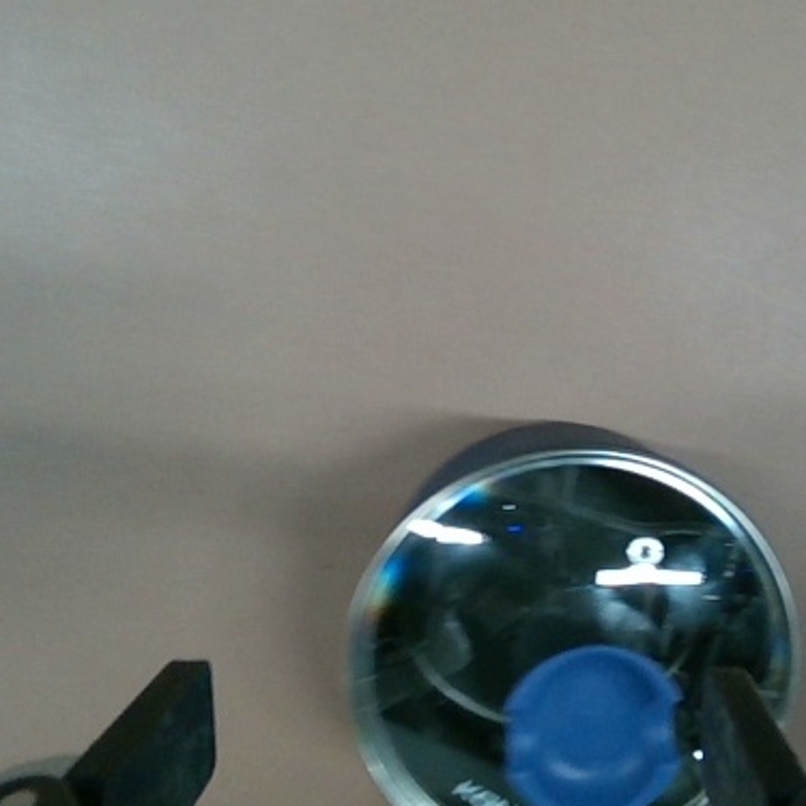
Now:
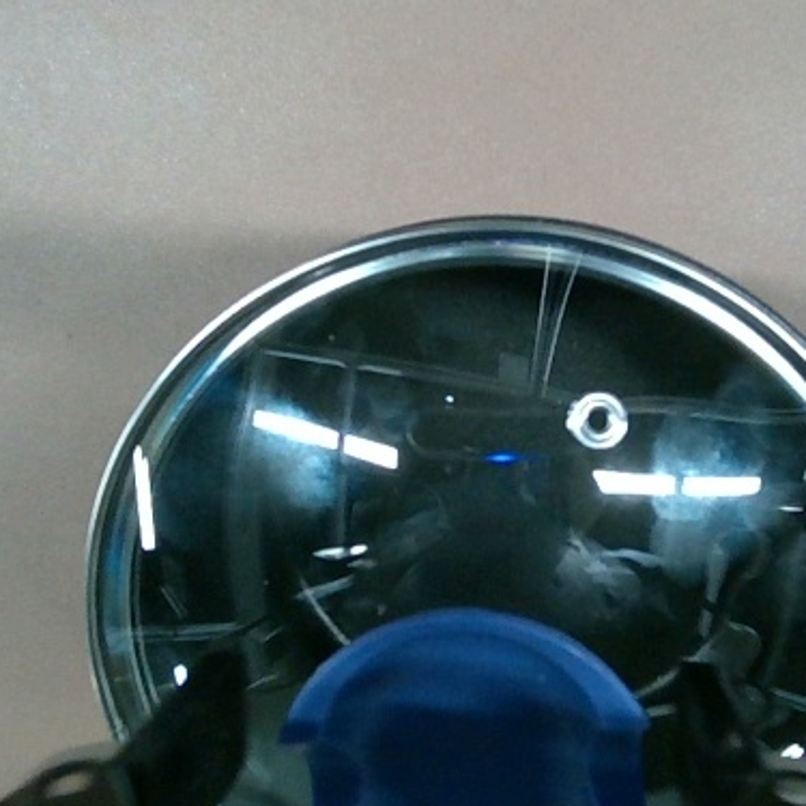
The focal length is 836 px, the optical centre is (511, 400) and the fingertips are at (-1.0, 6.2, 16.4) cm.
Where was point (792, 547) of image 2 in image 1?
[733, 627]
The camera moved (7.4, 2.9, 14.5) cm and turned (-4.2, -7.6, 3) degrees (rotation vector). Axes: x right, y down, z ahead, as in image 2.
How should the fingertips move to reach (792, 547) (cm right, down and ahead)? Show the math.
Same point in image 1: (733, 627)
Lens distortion: small
Corrected for the turn = (733, 627) rotated by (4.2, 7.6, -3) degrees = (862, 556)
Disparity in x = 862 - 792 = 70 px
Pixels from centre = 862 - 511 = 351 px
Depth = (focal length * move right - pixels from centre * move ahead) / disparity = (836 * 7.4 - 351 * 14.5) / 70 = (6186.4 - 5089.5) / 70 = 1096.9 / 70 = 15.7 cm
Right of the camera = (x - centre x) * depth / focal length = (792 - 511) * 15.7 / 836 = 5.3 cm
Down from the camera = (y - centre y) * depth / focal length = (547 - 400) * 15.7 / 836 = 2.8 cm
From the fingertips = (right, down, depth) - fingertips = (5.3, 2.8, 15.7) - (-1.0, 6.2, 16.4) = (6.3, -3.4, -0.7) cm
Between the fingers? no
